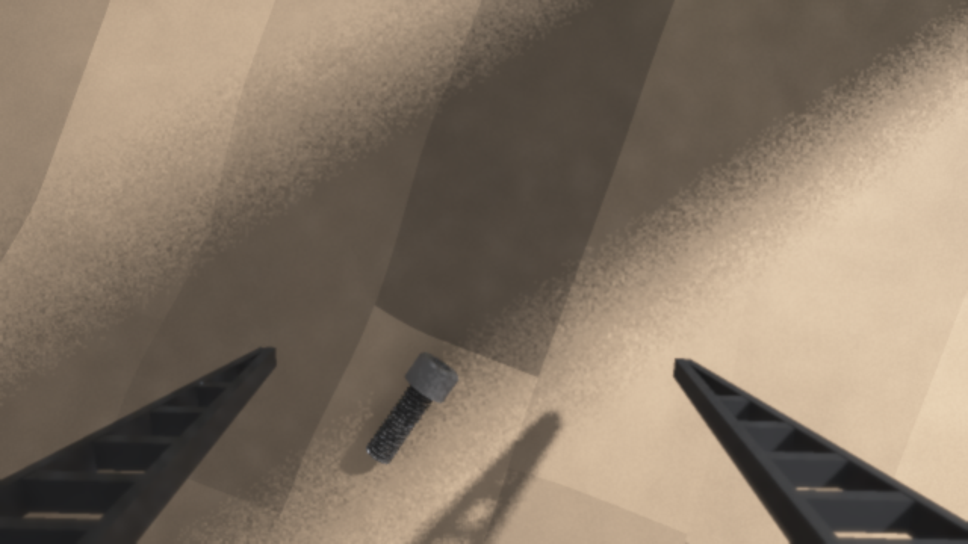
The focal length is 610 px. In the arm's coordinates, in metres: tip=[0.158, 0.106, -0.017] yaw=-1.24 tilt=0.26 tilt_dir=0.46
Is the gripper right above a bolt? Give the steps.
Bolt: pixel (412, 405)
Where the gripper would land: (479, 346)
Offset right in the picture ~ -0.017 m
Offset up in the picture ~ -0.014 m
Picture right, in the arm's axes = (cos(yaw), sin(yaw)) = (cos(-1.24), sin(-1.24)) = (0.325, -0.946)
Picture up, in the arm's axes = (-sin(yaw), cos(yaw)) = (0.946, 0.325)
Move = offset right * picture right + offset up * picture up = -0.017 * (0.325, -0.946) + (-0.014) * (0.946, 0.325) = (-0.019, 0.012) m
Goal = tip + move = (0.158, 0.106) + (-0.019, 0.012) = (0.139, 0.118) m
Length of the move = sqrt((-0.019)**2 + 0.012**2) = 0.022 m
Lined up (within 0.02 m)? 0.022 >= 0.02, so no
